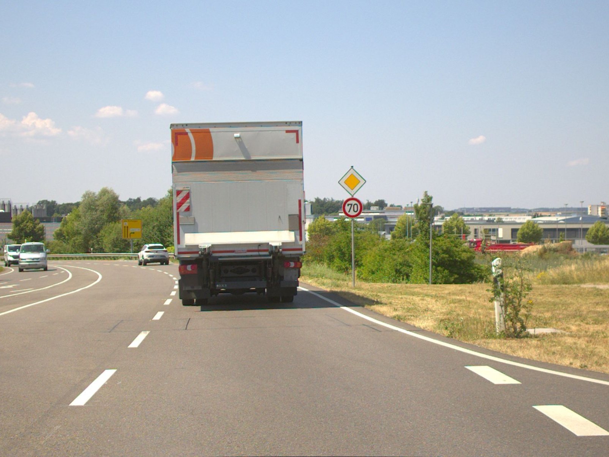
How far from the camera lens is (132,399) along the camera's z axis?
435 inches

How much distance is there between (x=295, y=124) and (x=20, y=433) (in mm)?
15780

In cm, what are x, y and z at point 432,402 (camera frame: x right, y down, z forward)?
(107, 144, 1092)

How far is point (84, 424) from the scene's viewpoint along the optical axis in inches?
379

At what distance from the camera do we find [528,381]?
12.1m

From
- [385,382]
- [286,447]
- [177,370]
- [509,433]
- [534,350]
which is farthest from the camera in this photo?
[534,350]

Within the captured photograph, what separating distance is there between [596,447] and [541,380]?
343 centimetres

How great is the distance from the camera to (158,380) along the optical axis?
496 inches

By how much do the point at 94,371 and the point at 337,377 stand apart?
2.59 m

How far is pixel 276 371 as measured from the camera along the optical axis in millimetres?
13099

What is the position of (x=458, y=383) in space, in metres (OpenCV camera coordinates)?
(1.41, 1.41, 11.95)

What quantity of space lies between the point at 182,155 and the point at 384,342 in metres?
8.84

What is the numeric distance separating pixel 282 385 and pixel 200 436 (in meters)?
2.88

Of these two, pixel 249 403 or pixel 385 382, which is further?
pixel 385 382

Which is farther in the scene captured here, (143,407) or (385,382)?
(385,382)

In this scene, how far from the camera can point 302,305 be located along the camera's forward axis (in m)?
25.5

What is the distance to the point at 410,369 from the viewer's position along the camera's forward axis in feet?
43.2

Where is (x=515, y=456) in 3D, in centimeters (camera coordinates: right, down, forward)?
(135, 145, 838)

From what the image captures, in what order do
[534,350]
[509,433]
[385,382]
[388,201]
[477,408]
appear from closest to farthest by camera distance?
[509,433] < [477,408] < [385,382] < [534,350] < [388,201]

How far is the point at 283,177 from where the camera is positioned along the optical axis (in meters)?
24.6

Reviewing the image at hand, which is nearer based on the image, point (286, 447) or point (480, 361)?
point (286, 447)

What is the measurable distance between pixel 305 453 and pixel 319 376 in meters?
4.09

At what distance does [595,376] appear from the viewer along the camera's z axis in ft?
40.7
